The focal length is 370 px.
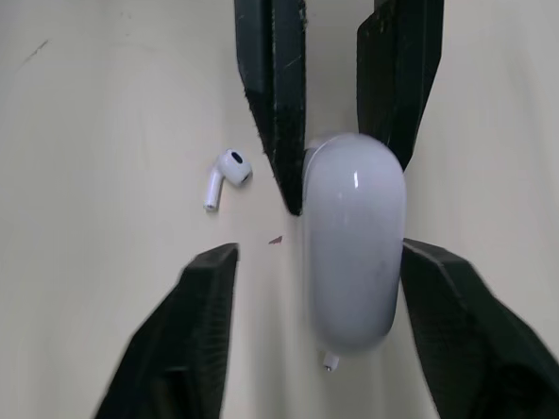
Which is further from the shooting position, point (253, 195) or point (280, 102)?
point (253, 195)

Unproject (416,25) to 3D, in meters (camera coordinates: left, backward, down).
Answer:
(-0.034, -0.091, -0.046)

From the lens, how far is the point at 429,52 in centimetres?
9.3

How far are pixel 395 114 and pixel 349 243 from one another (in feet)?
0.13

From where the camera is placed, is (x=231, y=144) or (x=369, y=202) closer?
(x=369, y=202)

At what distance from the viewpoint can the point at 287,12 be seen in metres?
0.08

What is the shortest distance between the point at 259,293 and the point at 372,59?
0.347ft

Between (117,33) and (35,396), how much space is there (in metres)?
0.17

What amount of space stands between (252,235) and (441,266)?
10.5 cm

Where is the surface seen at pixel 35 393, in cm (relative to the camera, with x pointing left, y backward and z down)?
(9.9, -14.9, 7.5)

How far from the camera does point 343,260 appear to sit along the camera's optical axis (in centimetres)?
8.2

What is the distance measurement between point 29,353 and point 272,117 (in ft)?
0.47

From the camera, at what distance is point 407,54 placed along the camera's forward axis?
9.3 cm

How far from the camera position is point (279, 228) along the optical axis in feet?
0.56

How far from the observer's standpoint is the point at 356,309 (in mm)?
83

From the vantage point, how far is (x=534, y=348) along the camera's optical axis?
2.44 inches

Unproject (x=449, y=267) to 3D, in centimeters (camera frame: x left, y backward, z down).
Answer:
(-3.5, -7.5, 1.2)

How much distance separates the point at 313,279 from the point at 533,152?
0.551 ft

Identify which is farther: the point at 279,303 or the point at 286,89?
the point at 279,303

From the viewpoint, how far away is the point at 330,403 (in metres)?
0.16

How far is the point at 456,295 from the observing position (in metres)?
0.07
